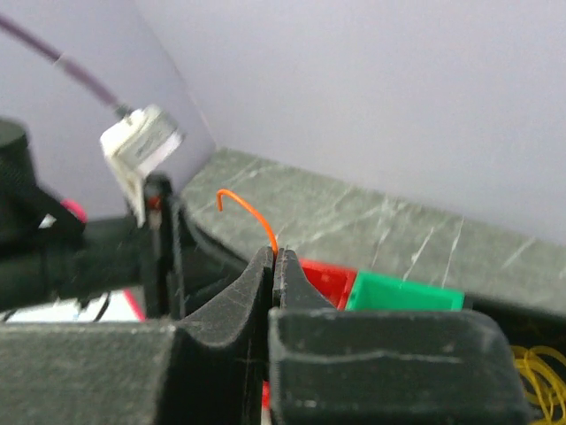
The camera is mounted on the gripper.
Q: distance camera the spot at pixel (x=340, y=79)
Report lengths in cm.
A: 50.9 cm.
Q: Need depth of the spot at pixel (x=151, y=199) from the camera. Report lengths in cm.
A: 26.3 cm.
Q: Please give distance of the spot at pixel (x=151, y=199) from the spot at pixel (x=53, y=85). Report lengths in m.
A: 0.483 m.
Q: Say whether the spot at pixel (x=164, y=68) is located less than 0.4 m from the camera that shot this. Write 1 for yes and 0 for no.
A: 0
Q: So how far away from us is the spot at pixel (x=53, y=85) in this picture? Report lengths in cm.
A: 61.1 cm.
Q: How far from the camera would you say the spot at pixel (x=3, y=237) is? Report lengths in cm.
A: 22.8 cm.
